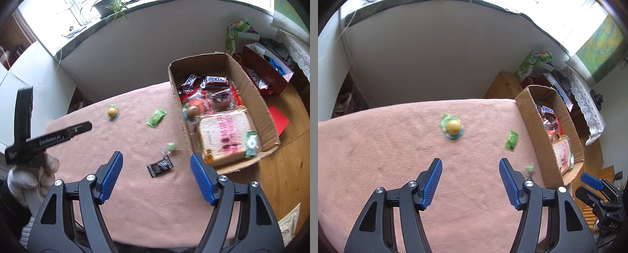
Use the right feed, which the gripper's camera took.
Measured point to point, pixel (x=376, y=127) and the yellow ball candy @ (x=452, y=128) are 157 mm apart.
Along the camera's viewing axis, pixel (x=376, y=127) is 181 mm out.
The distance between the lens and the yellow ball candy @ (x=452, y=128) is 214 mm.
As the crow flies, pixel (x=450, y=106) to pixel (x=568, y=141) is 345 mm.
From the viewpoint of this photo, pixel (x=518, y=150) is 254 mm away.
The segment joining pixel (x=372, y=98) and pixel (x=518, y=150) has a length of 945 mm.
